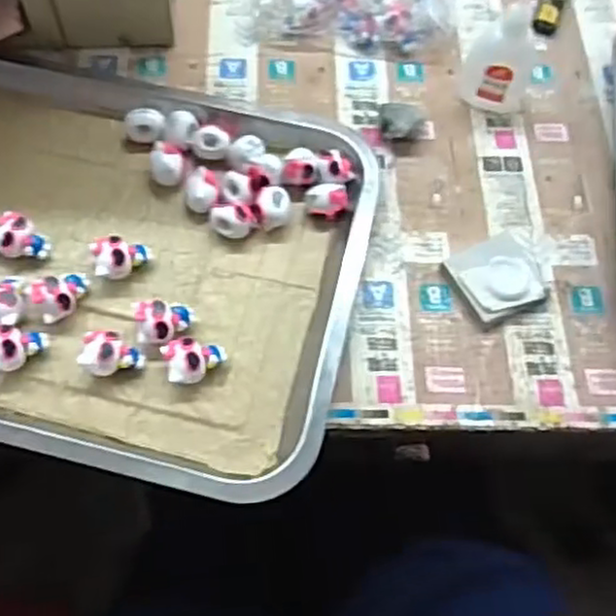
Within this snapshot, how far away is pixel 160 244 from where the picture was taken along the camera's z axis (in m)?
0.450

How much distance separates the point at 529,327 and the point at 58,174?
32.0 cm

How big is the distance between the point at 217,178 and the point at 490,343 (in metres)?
0.200

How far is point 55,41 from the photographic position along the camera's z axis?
514 millimetres

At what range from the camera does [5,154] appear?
1.545ft

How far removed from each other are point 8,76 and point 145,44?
0.331 feet

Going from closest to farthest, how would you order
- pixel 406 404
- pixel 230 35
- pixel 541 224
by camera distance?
pixel 406 404 < pixel 541 224 < pixel 230 35

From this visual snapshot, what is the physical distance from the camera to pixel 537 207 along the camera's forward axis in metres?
0.489

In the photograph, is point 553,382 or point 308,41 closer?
point 553,382

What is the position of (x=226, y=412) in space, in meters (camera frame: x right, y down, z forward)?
(-0.047, 0.060, 0.400)

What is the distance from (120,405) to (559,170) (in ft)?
1.094

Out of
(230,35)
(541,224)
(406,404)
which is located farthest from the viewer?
(230,35)

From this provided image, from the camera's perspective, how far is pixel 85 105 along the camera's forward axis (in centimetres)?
49.5

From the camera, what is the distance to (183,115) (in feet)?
1.560

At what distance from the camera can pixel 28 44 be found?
1.679 ft

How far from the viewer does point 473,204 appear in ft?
1.594

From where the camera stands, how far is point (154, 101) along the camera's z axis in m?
0.492

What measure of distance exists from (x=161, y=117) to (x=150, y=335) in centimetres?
15.9

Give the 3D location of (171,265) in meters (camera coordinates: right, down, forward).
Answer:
(-0.087, -0.026, 0.444)

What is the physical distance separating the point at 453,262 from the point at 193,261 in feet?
0.537

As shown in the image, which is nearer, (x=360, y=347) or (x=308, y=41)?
(x=360, y=347)

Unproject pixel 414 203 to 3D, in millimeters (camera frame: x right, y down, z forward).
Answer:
(70, -69, 483)

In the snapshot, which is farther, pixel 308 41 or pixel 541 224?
pixel 308 41
